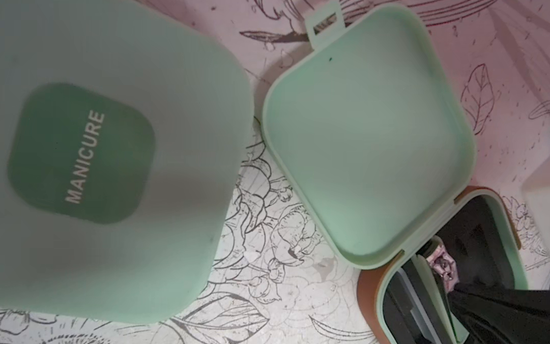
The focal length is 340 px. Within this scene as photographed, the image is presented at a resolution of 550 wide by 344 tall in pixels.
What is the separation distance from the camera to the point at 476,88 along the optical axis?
0.21m

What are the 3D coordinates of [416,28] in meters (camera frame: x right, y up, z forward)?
(0.080, 0.074, 0.194)

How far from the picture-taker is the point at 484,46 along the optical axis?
0.21 metres

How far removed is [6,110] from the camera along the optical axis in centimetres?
11.5

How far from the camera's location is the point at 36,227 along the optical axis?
12.0cm

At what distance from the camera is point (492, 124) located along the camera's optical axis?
0.720ft

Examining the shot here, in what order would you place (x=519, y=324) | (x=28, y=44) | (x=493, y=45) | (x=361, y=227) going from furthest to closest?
1. (x=493, y=45)
2. (x=361, y=227)
3. (x=519, y=324)
4. (x=28, y=44)

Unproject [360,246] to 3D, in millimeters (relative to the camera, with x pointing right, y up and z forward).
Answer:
(49, -40, 191)

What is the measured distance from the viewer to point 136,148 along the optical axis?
0.13m

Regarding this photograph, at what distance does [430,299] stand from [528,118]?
14.0 centimetres

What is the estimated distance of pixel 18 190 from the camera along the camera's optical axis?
0.386ft

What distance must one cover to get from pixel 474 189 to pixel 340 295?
4.08 inches

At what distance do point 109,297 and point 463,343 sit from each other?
21.3 cm

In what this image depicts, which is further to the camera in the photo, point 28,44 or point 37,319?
point 37,319

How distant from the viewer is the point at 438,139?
20.5 cm

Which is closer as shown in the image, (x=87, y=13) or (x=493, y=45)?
(x=87, y=13)

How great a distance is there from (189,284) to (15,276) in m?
0.06

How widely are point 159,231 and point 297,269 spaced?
0.08 metres

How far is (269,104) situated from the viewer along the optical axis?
0.17 m

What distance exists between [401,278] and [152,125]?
15.1 cm

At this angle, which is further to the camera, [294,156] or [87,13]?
[294,156]

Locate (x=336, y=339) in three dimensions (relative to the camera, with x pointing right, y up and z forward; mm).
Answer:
(37, -93, 193)

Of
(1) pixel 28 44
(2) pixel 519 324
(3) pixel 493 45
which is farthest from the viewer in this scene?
(3) pixel 493 45
